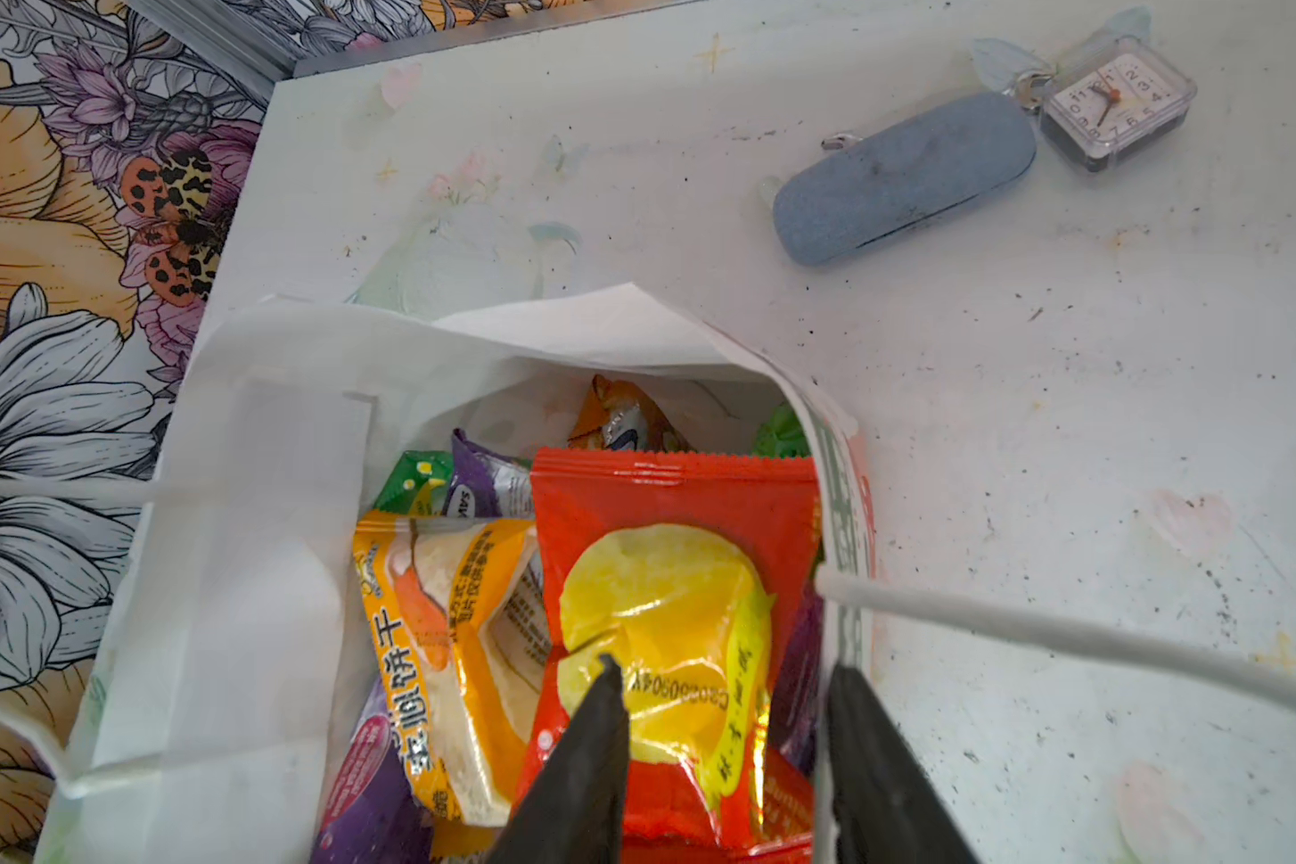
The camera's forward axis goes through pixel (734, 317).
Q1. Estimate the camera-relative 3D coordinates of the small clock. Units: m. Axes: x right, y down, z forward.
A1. (0.222, -0.137, 0.343)

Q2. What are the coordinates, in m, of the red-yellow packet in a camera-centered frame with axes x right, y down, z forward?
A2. (-0.012, 0.052, 0.144)

